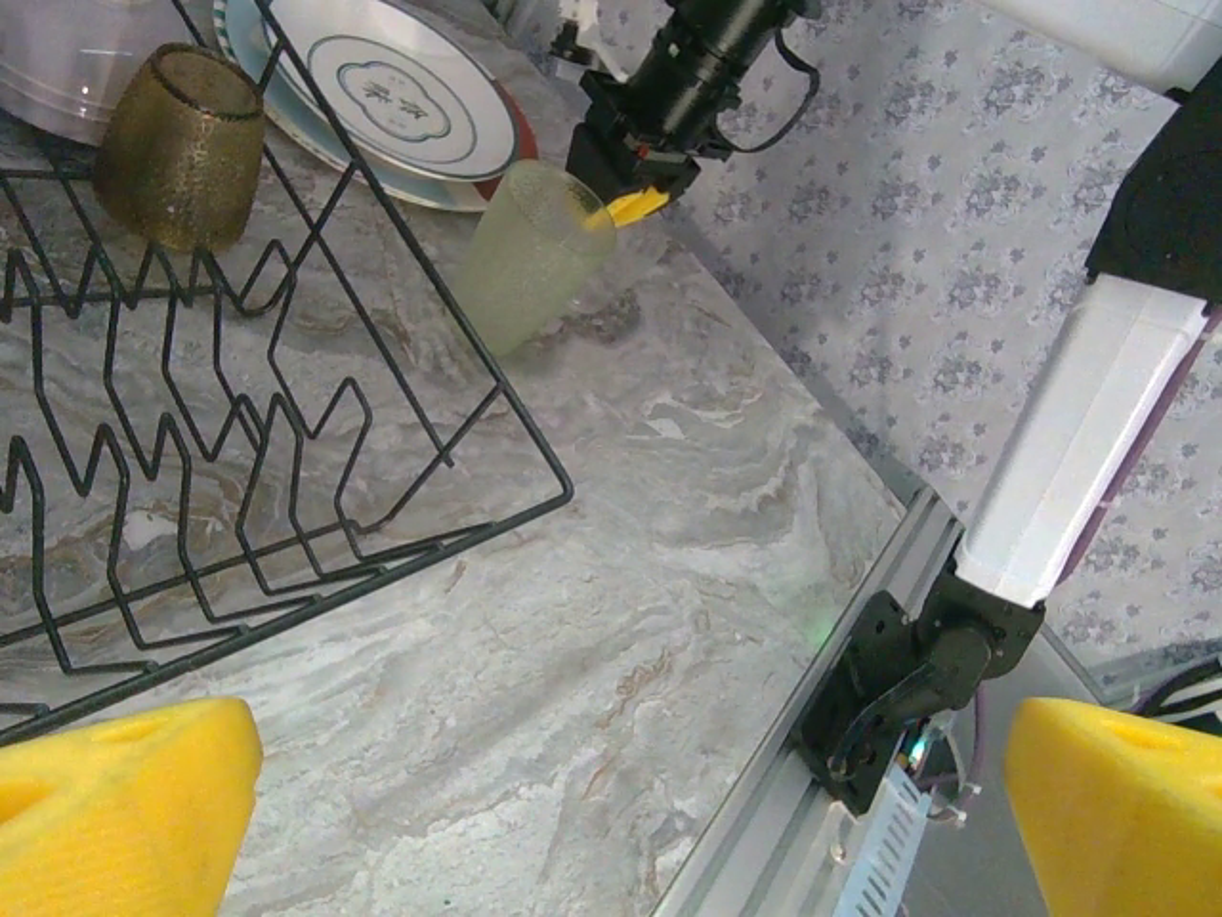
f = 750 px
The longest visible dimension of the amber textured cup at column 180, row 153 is 95 mm.
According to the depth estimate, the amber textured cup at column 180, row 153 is 351 mm from the camera.
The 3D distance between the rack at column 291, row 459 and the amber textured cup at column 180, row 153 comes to 155 mm.
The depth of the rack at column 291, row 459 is 393 mm.
